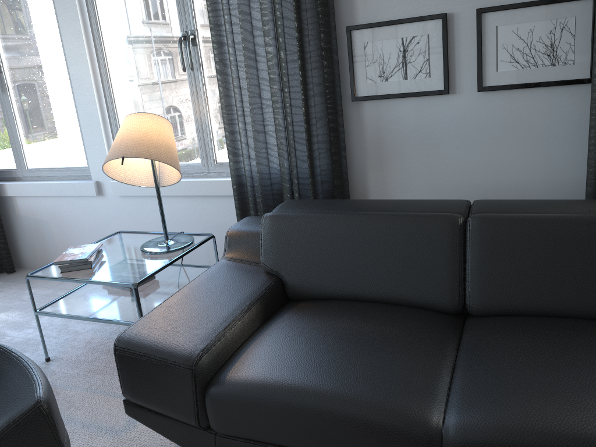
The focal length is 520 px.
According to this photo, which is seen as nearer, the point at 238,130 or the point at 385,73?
the point at 385,73

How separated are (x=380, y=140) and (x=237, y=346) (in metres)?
1.20

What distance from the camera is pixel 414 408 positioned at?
120cm

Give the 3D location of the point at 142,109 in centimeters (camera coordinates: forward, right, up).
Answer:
(289, -87, 52)

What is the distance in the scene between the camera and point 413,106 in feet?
7.42

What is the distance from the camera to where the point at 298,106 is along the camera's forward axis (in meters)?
2.34

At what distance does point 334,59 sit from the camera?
2271 millimetres

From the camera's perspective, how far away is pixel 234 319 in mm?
1609

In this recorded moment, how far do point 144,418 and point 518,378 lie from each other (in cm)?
106

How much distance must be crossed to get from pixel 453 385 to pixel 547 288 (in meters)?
0.47

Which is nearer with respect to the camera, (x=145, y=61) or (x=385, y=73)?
(x=385, y=73)

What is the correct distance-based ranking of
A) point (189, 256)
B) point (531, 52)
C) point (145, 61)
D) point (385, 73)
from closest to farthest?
point (531, 52)
point (385, 73)
point (145, 61)
point (189, 256)

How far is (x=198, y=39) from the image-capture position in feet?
8.56

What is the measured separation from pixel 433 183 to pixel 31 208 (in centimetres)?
257

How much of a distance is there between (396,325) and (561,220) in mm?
584

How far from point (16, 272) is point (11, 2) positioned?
1.73 metres

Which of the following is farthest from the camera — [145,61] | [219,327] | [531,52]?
[145,61]

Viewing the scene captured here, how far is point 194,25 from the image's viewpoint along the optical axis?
2590 millimetres

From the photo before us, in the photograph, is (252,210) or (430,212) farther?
(252,210)

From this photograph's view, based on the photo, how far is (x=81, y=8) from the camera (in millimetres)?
2814

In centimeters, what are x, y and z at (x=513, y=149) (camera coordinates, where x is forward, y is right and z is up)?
(216, 90, 22)

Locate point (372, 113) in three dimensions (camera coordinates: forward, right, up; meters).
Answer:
(2.34, 0.34, 0.40)

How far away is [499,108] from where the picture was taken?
213cm
